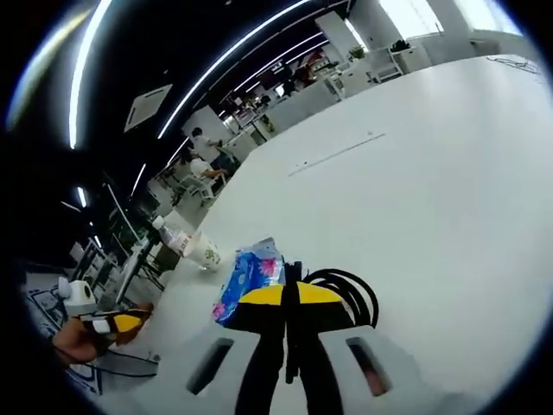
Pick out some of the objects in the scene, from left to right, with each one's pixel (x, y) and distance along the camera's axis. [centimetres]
1. clear plastic bottle: [173, 237]; 36.3 cm
2. white paper cup: [200, 249]; 34.4 cm
3. blue tissue pack: [260, 264]; 27.0 cm
4. white office chair: [382, 66]; 200.0 cm

